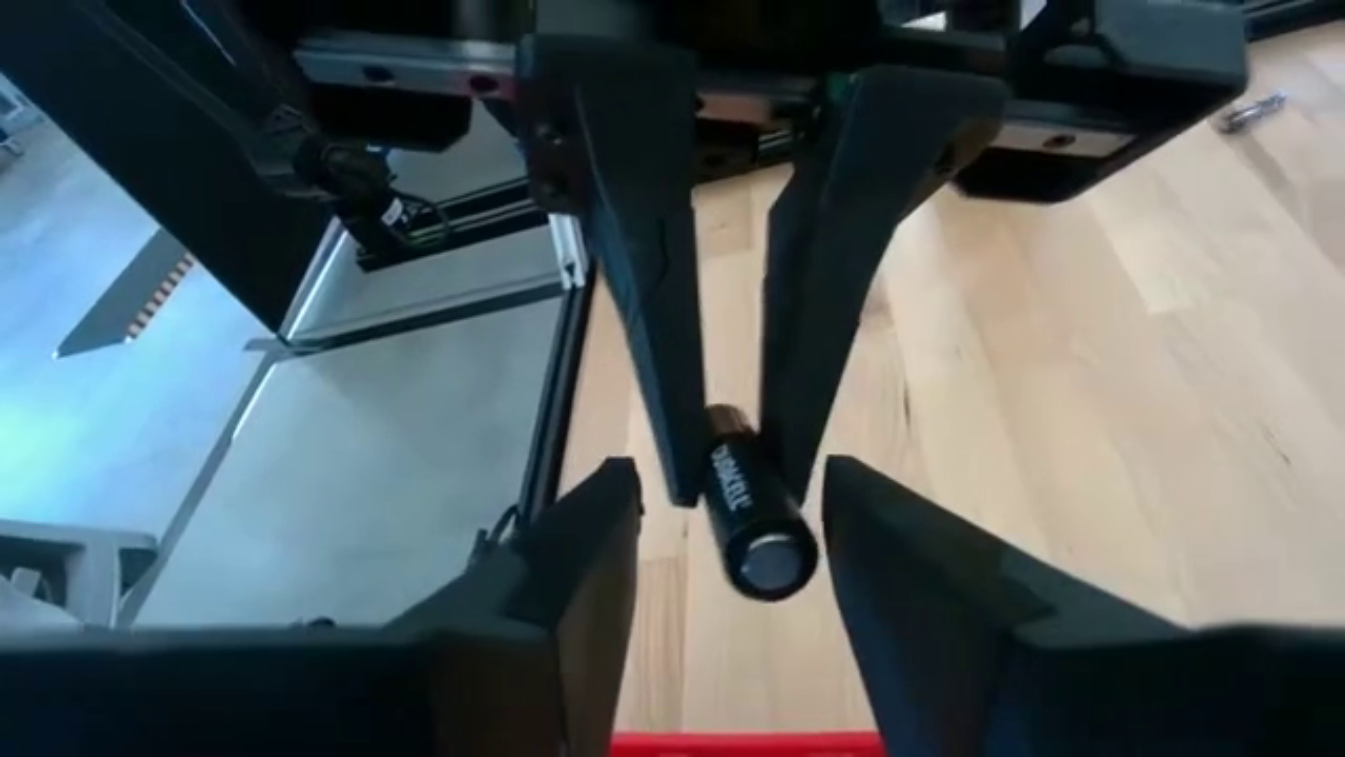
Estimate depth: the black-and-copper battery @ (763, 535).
~9.6 cm
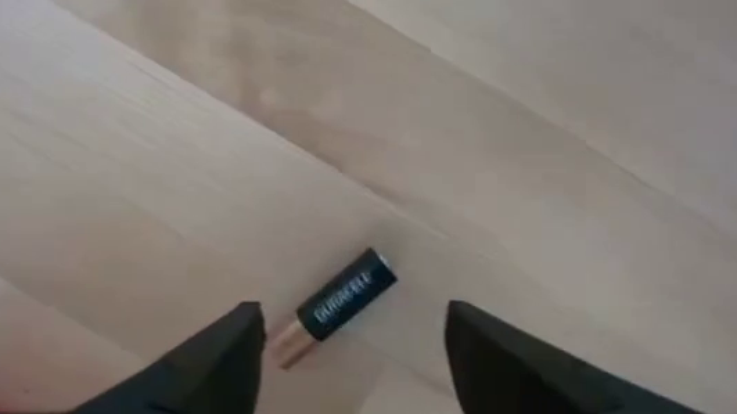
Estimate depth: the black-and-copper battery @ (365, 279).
~14.6 cm
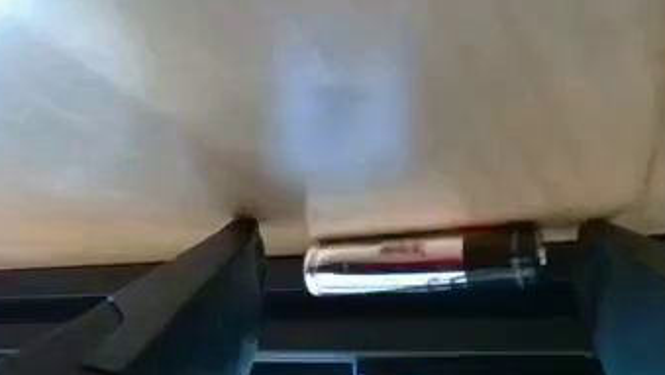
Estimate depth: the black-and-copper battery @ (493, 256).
~10.7 cm
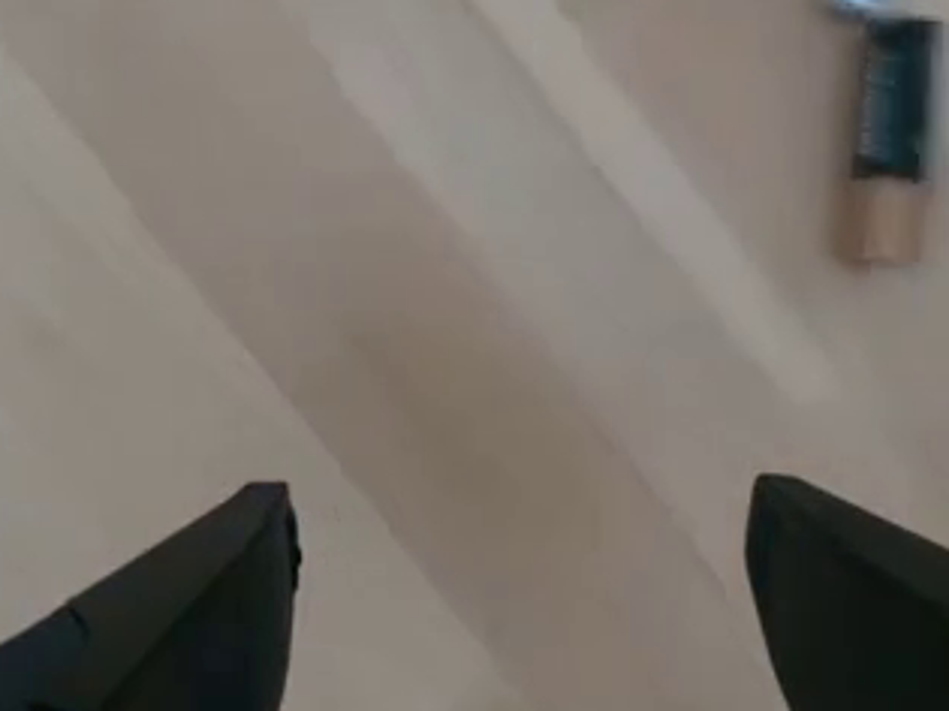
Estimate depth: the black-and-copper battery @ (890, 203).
~19.1 cm
